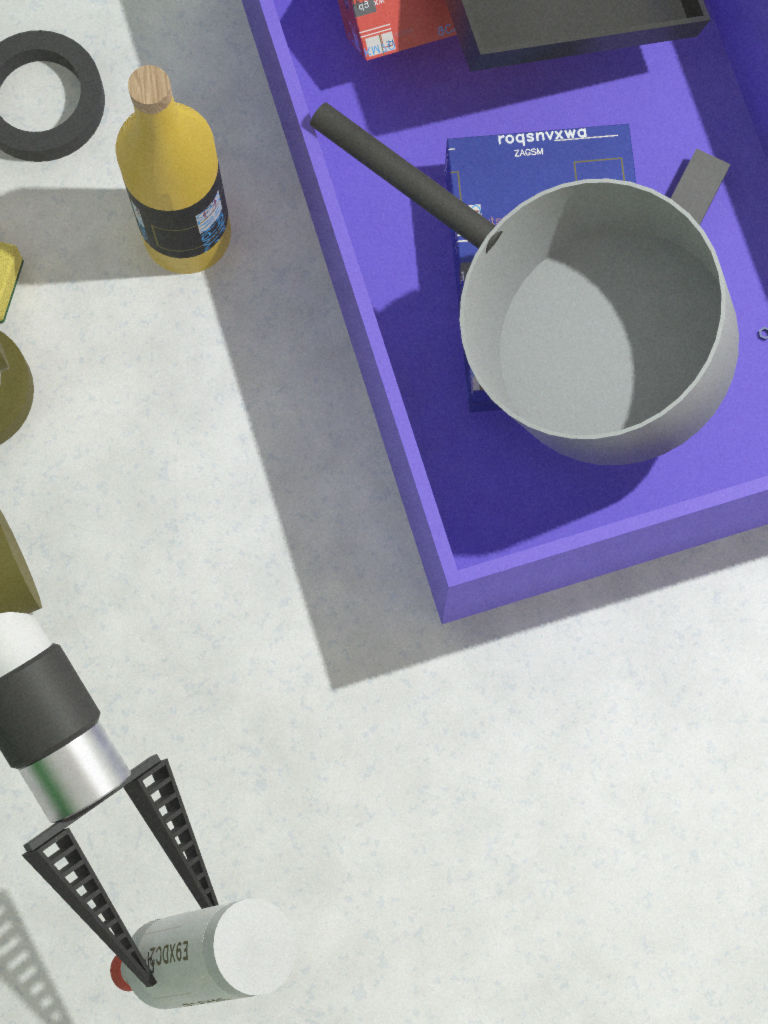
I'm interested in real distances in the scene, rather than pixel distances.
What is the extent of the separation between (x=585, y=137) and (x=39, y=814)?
2.334ft

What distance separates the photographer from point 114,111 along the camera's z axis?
70.26 inches

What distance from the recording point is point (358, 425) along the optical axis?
1.73m

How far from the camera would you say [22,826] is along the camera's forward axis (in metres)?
1.65

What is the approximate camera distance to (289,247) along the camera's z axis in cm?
175.8

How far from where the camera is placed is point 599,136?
1.71 metres

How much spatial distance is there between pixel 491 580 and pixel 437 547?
0.05 meters

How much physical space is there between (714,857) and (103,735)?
0.53 meters

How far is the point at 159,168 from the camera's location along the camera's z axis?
1549 millimetres

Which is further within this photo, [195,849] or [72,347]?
[72,347]

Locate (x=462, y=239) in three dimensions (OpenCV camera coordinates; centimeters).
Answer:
(6.4, -22.3, 168.6)

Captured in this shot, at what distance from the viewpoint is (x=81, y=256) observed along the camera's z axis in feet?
5.76

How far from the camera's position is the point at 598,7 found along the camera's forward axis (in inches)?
66.16

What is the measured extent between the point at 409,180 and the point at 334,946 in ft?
1.98

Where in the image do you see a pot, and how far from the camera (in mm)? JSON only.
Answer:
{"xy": [583, 308], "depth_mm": 1647}

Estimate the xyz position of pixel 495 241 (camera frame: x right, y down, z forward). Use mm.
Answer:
(85, -206, 1570)

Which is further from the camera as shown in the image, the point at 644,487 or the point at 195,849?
the point at 644,487
